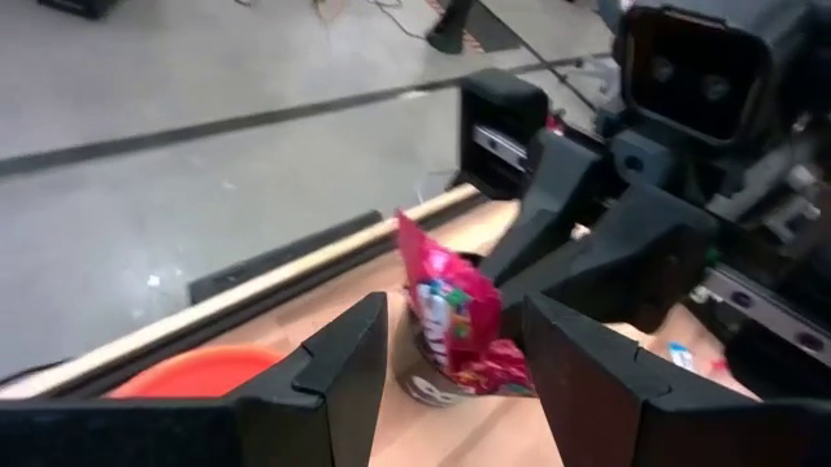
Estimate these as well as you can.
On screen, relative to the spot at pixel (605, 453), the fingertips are higher.
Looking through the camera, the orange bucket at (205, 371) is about 29.0 cm away.
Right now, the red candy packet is 1.3 cm from the gripper tips.
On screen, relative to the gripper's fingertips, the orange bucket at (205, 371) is lower.
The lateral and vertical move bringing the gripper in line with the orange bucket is 15.9 cm to the left and 13.1 cm down.
